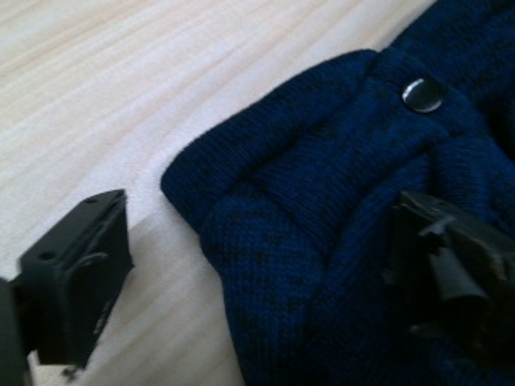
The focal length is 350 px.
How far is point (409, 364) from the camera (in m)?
0.071
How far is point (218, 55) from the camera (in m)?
0.135
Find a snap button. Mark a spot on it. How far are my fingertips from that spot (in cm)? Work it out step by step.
Where the fingertips would meet: at (258, 216), depth ≈ 11.4 cm
Snap button: at (422, 94), depth ≈ 10.6 cm
Forward = object depth − fingertip depth = 10.6 − 11.4 = -0.8 cm
Right of the fingertips ≈ 4.9 cm
Down from the fingertips ≈ -3.8 cm
Total distance = √(forward² + right² + down²) = √((-0.8)² + 4.9² + (-3.8)²) = 6.3 cm
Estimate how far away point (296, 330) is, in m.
0.077
